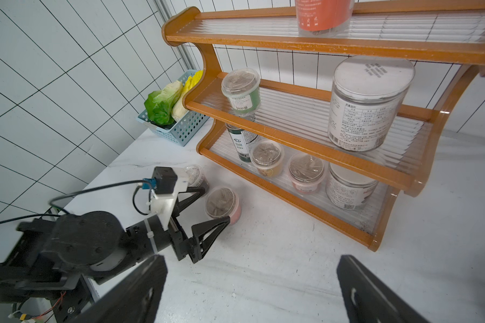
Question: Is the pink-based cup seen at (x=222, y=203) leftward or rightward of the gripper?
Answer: Left.

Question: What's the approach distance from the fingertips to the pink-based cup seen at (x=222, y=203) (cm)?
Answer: 25.6 centimetres.

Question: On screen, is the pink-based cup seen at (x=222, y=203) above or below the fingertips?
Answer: Above.

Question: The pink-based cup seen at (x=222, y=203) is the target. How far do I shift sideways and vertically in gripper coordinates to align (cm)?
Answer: Left by 6.7 centimetres, down by 16.7 centimetres.

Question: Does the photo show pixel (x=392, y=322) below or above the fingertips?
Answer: Below.

